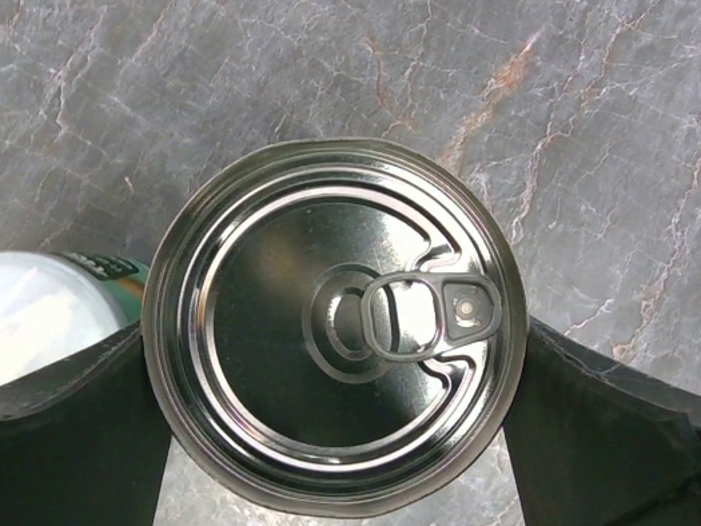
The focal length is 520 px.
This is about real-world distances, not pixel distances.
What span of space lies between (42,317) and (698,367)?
26.2 centimetres

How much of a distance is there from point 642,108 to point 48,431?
0.249 meters

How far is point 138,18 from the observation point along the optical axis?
0.715 ft

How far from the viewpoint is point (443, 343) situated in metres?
0.115

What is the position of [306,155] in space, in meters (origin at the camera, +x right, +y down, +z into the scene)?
(-0.010, -0.024, 0.118)

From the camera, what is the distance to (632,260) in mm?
230

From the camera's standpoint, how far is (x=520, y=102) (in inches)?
8.90

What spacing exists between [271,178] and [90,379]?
55 millimetres

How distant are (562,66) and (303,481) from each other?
0.665 ft

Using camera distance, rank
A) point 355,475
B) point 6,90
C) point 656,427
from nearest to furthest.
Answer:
point 656,427
point 355,475
point 6,90

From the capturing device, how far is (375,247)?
0.118 metres

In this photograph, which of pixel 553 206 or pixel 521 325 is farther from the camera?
pixel 553 206

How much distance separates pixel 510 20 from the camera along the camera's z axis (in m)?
0.225

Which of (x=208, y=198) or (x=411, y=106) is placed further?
(x=411, y=106)

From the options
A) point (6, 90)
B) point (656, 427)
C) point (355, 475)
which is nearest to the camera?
point (656, 427)

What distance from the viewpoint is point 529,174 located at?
0.227 metres

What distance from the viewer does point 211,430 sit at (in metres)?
0.113

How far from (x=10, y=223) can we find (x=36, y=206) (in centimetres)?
1.4

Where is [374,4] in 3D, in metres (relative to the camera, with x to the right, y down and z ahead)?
(0.010, -0.111, 0.222)

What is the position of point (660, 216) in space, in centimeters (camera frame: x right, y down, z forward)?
(13.7, -2.0, 23.0)

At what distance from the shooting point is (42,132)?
0.218 meters

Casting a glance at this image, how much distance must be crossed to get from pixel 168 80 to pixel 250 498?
17.6cm

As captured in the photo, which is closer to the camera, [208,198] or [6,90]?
[208,198]
